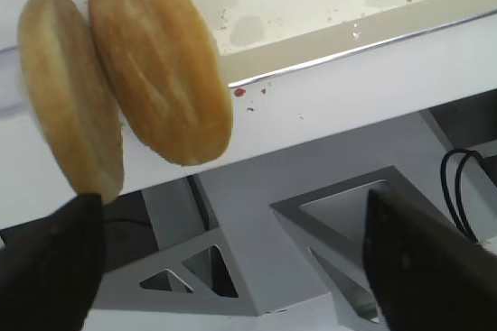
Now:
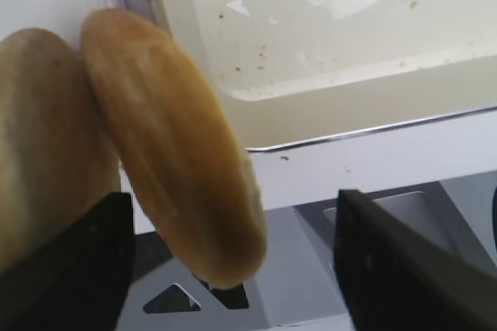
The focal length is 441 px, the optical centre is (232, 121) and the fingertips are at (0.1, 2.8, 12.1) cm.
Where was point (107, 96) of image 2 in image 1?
[111, 29]
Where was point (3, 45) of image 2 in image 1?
out of view
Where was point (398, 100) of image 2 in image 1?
[329, 42]
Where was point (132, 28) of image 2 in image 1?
out of view
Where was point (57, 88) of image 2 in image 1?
[75, 30]
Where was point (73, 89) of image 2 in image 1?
[83, 34]
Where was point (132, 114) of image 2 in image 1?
[132, 29]
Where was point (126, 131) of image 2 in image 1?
[126, 53]
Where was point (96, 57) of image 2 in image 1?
out of view
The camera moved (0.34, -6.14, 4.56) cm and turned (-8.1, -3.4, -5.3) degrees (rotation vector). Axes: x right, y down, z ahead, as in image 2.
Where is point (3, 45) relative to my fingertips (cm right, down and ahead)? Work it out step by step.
In image 1: out of view, so can't triangulate
Estimated depth: about 12.5 cm
Right of the camera = (x - centre x) * depth / focal length = (3 - 232) * 12.5 / 441 = -6.5 cm
Down from the camera = (y - centre y) * depth / focal length = (45 - 121) * 12.5 / 441 = -2.2 cm
Offset = (right, down, depth) - fingertips = (-6.5, -2.2, 12.5) - (0.1, 2.8, 12.1) = (-6.6, -5.0, 0.4) cm
Would closing now pinch that exact spot? no
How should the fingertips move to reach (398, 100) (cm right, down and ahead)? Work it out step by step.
In image 1: (329, 42)
Lens distortion: small
Without the rotation = (329, 42) rotated by (8.1, 3.4, 5.3) degrees = (371, -15)
Parallax in y = -15 - 100 = -115 px
Pixels from centre = -15 - 121 = -136 px
Depth = (focal length * move down - pixels from centre * move ahead) / parallax = (441 * (-6.14) - (-136) * 4.56) / (-115) = (-2707.74 - (-620.16)) / (-115) = -2087.58 / (-115) = 18.2 cm
Right of the camera = (x - centre x) * depth / focal length = (398 - 232) * 18.2 / 441 = 6.9 cm
Down from the camera = (y - centre y) * depth / focal length = (100 - 121) * 18.2 / 441 = -0.9 cm
Offset = (right, down, depth) - fingertips = (6.9, -0.9, 18.2) - (0.1, 2.8, 12.1) = (6.8, -3.7, 6.1) cm
Would closing now pinch that exact spot? no
